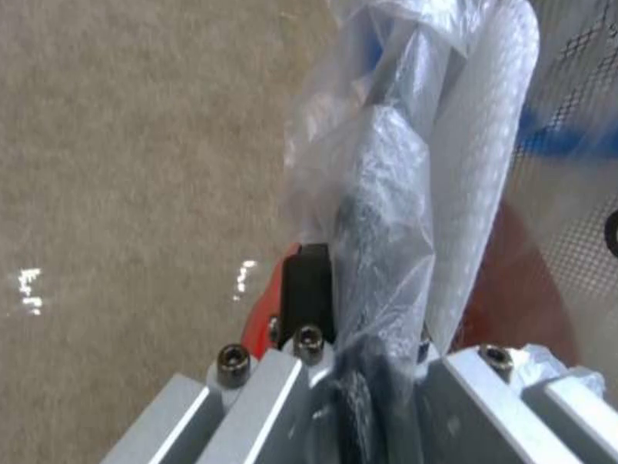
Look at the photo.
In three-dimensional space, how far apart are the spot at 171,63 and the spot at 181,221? Around 22.0 centimeters, point to point.
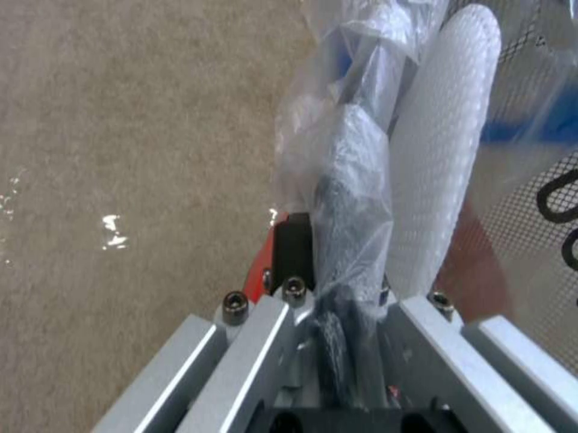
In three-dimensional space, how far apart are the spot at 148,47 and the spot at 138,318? Around 38.3 centimeters, point to point.
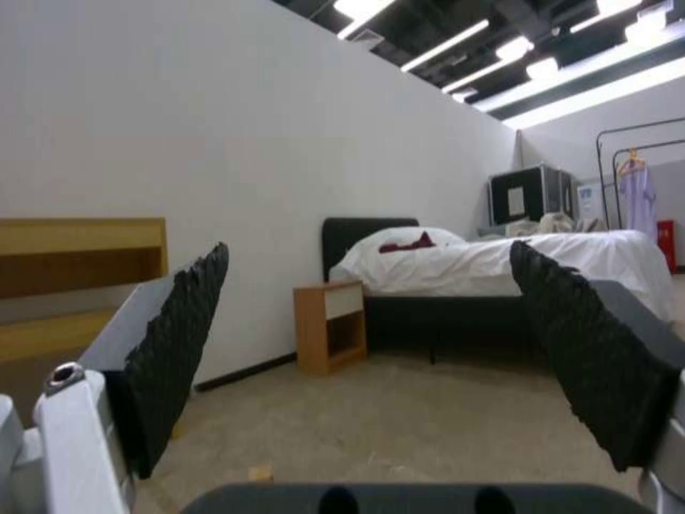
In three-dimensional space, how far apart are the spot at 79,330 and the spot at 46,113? Around 90.6 centimeters, point to point.
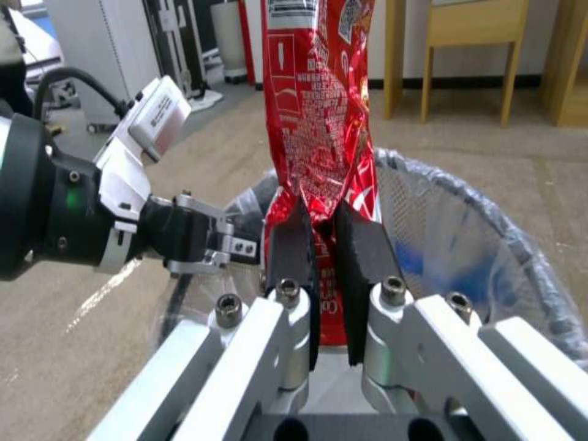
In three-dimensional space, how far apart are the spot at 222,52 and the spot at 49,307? Around 216.2 centimeters, point to point.
